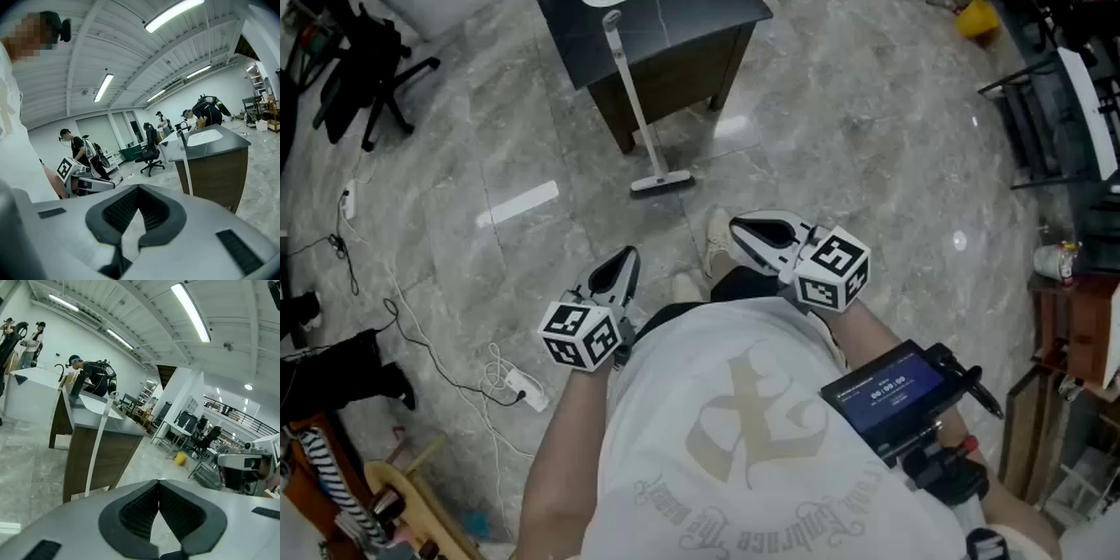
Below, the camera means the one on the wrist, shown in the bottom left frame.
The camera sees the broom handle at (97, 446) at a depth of 0.45 metres.
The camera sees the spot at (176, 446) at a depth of 2.63 metres.
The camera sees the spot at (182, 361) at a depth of 3.29 metres.
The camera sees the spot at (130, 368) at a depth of 5.04 metres.
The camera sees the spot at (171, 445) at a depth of 2.64 metres.
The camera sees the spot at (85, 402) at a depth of 0.71 metres.
